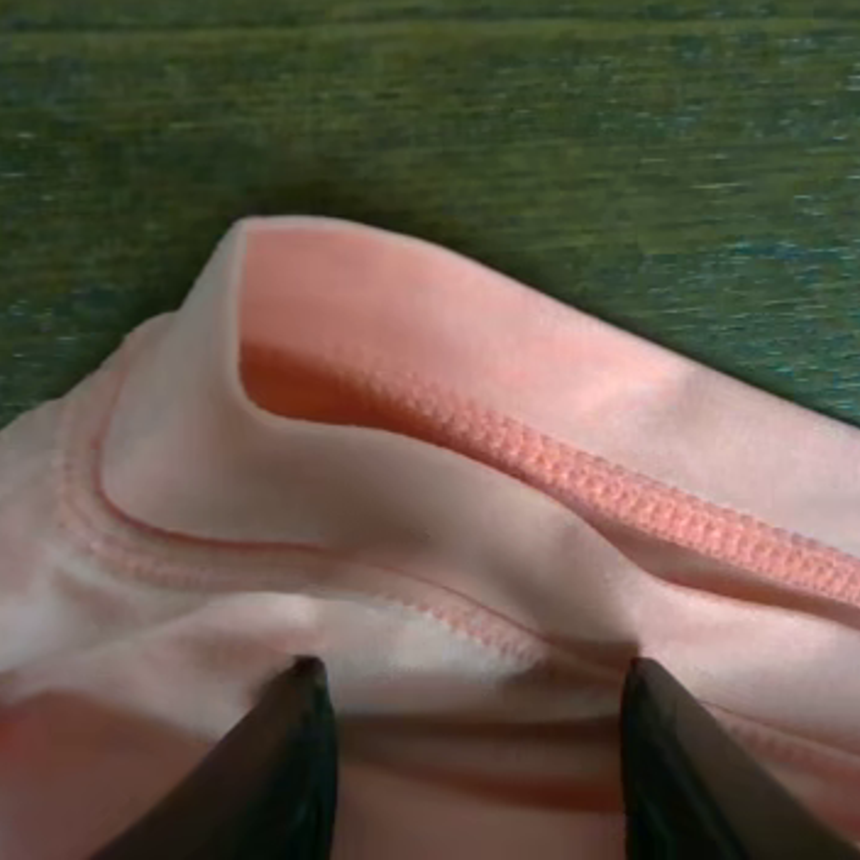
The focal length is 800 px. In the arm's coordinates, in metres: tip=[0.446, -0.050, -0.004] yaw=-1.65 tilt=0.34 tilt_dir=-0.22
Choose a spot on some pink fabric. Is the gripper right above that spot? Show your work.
Pink fabric: pixel (387, 472)
Spot straight below the gripper: (476, 702)
Gap right in the image ~ -0.010 m
Gap up in the image ~ 0.028 m
Image right, in the arm's axes = (cos(yaw), sin(yaw)) = (cos(-1.65), sin(-1.65)) = (-0.079, -0.997)
Image up, in the arm's axes = (-sin(yaw), cos(yaw)) = (0.997, -0.079)
Move = gap right * image right + gap up * image up = -0.010 * (-0.079, -0.997) + 0.028 * (0.997, -0.079) = (0.029, 0.008) m
Goal = tip + move = (0.446, -0.050) + (0.029, 0.008) = (0.475, -0.042) m
Distance to move = sqrt(0.029**2 + 0.008**2) = 0.030 m
Lined up (within 0.02 m)? 0.030 >= 0.02, so no
